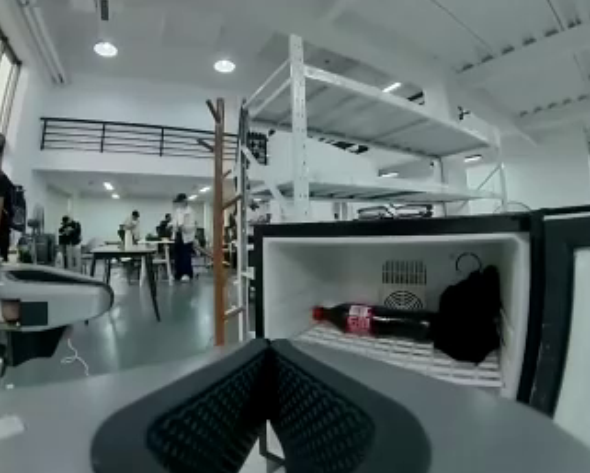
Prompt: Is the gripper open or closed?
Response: The gripper looks closed, with its two fingertips meeting.

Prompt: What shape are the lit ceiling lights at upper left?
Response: They are round.

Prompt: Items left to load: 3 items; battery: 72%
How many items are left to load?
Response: 3 items

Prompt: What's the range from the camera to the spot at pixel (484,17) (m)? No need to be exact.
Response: 1.7 meters

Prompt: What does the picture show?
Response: A gripper faces an open white-lined compartment holding a dark bottle with a red cap and a black item, with metal shelving and people in a large room behind.

